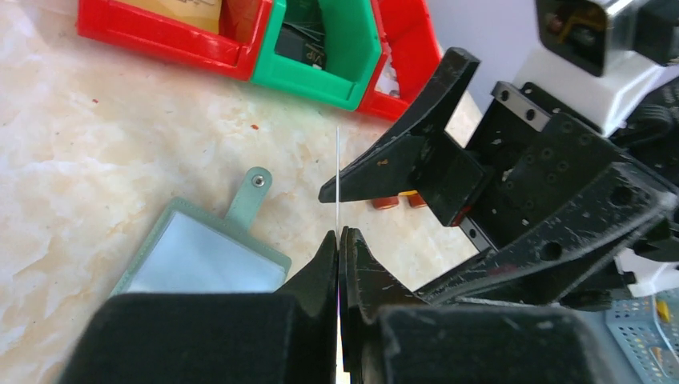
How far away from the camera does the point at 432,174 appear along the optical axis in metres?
0.237

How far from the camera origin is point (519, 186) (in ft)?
0.596

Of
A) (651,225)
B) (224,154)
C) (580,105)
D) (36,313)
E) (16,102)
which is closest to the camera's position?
(651,225)

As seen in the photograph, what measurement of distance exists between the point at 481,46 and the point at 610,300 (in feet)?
1.593

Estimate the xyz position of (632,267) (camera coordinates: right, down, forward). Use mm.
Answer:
(315, 83, 374)

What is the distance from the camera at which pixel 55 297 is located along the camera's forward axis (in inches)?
7.74

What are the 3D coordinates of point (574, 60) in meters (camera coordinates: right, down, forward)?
(0.108, -0.062, 0.162)

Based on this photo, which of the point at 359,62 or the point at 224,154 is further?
the point at 359,62

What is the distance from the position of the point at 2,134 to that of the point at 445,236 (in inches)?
16.98

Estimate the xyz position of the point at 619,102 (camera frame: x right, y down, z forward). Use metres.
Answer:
(0.123, -0.040, 0.153)

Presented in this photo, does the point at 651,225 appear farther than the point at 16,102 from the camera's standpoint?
No

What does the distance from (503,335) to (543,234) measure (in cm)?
12.7

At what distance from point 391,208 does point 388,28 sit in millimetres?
276

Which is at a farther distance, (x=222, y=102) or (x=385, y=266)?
(x=385, y=266)

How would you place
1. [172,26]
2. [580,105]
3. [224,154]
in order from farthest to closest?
[224,154], [172,26], [580,105]

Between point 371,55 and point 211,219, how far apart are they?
222 millimetres

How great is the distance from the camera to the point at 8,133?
20.6cm

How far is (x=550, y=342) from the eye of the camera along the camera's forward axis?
36 mm

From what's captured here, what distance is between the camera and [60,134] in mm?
223

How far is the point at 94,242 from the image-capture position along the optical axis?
21.6 cm

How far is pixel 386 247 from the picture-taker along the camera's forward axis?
14.94 inches

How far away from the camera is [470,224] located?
22.1 cm

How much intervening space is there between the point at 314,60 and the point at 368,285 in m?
0.343
